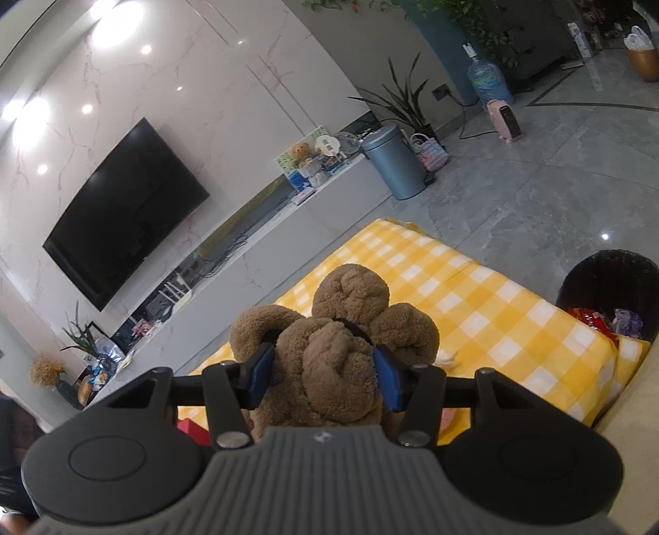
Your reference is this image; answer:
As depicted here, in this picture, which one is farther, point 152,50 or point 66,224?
point 66,224

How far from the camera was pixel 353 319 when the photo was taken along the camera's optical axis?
140 millimetres

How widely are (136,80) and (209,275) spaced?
1.462 metres

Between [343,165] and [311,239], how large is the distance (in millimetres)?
504

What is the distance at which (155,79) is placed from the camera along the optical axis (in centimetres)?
147.7

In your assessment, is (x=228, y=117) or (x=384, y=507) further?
(x=228, y=117)

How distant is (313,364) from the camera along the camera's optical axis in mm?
116

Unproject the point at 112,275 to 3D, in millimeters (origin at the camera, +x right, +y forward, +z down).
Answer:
(-1463, 1759, -13)

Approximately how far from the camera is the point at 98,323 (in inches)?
75.81

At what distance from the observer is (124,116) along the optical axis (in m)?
1.506

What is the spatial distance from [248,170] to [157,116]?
74.9cm

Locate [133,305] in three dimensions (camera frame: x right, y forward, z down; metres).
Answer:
(-1.420, 1.960, 0.209)

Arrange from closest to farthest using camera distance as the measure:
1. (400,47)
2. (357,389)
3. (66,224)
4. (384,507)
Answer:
(384,507) → (357,389) → (66,224) → (400,47)

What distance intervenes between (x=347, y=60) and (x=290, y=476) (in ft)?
7.494

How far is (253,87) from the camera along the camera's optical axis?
1669mm

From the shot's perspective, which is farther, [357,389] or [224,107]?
[224,107]

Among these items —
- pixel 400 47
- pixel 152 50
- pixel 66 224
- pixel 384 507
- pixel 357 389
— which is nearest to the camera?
pixel 384 507

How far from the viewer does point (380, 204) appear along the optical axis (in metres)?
1.869

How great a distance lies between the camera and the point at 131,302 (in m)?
1.951

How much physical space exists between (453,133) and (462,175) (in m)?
0.839

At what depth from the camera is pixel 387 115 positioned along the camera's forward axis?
76.02 inches

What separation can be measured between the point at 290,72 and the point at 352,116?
0.523m

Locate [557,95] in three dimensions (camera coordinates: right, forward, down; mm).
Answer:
(1672, 1443, -1314)
